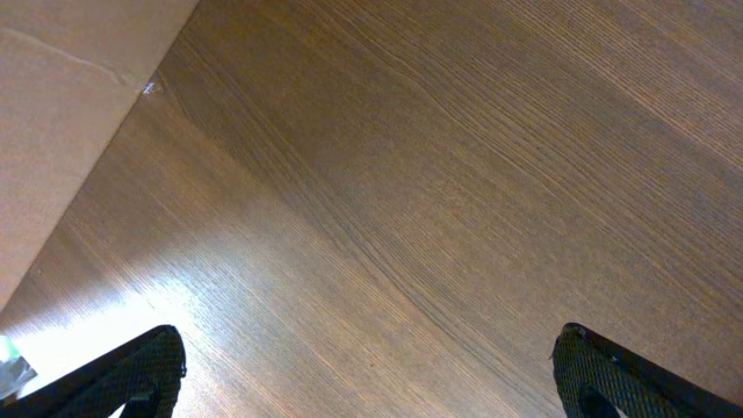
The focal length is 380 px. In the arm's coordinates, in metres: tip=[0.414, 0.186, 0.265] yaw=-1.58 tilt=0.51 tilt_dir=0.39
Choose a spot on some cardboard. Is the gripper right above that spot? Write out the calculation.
Cardboard: at (84, 47)
Going straight down, the gripper lands at: (433, 248)
Offset right in the picture ~ -0.332 m
Offset up in the picture ~ 0.191 m
Picture right, in the arm's axes = (cos(yaw), sin(yaw)) = (cos(-1.58), sin(-1.58)) = (-0.009, -1.000)
Picture up, in the arm's axes = (-sin(yaw), cos(yaw)) = (1.000, -0.009)
Move = offset right * picture right + offset up * picture up = -0.332 * (-0.009, -1.000) + 0.191 * (1.000, -0.009) = (0.194, 0.330) m
New position = tip + move = (0.414, 0.186) + (0.194, 0.330) = (0.608, 0.516) m
Length of the move = sqrt(0.194**2 + 0.330**2) = 0.383 m
Lined up (within 0.02 m)? 0.383 >= 0.02, so no
